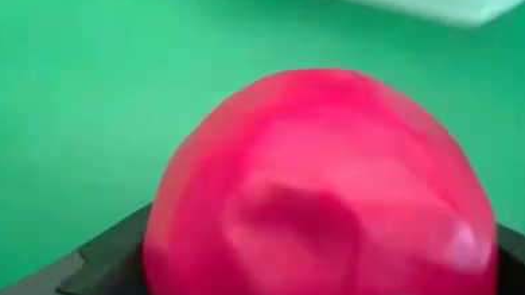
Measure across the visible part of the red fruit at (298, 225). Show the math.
Real size ≈ 5.8 cm
Opposite edges: (147, 230), (493, 219)
Size in pixels = √((493 - 147)² + (230 - 219)²) = 346 px
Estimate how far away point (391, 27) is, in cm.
25.4
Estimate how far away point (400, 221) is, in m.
0.061
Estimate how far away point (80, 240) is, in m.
0.233
